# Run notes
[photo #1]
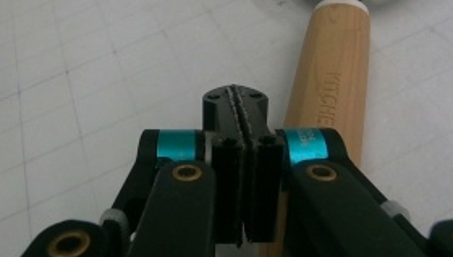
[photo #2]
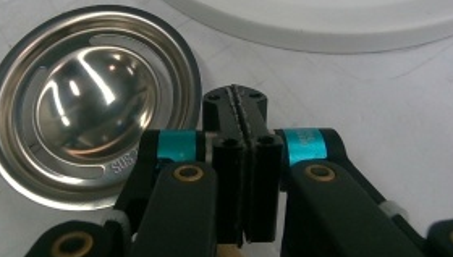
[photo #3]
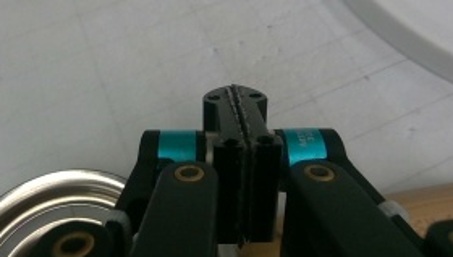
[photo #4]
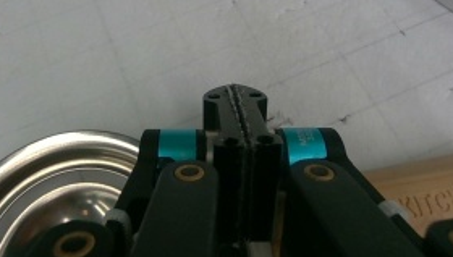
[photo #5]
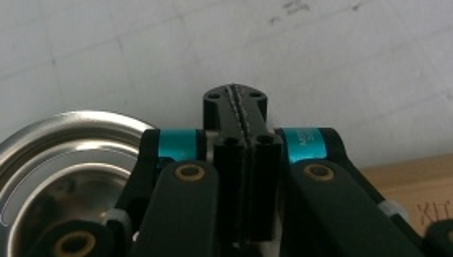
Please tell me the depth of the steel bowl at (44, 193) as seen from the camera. 9.2 centimetres
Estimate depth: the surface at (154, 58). 11.9 centimetres
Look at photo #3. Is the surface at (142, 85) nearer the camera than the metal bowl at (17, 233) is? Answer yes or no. no
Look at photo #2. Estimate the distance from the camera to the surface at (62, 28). 11.8 centimetres
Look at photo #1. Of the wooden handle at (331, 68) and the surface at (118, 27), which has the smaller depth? the wooden handle at (331, 68)
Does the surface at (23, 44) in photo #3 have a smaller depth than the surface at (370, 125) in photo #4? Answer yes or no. no
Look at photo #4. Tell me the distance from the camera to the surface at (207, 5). 12.7 centimetres
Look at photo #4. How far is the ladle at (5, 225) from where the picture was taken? 9.1 centimetres
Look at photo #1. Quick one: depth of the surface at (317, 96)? 10.9 centimetres
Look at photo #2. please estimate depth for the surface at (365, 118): 12.2 centimetres
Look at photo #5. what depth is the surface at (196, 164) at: 6.9 centimetres
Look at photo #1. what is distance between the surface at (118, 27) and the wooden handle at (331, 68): 10.4 centimetres
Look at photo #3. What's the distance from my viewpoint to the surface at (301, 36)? 14.6 centimetres
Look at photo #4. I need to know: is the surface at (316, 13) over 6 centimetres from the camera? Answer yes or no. yes
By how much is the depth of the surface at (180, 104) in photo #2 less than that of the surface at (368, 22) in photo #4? 2.1 centimetres
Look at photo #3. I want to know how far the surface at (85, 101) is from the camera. 13.1 centimetres
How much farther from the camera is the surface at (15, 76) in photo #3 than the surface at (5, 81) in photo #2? 2.1 centimetres
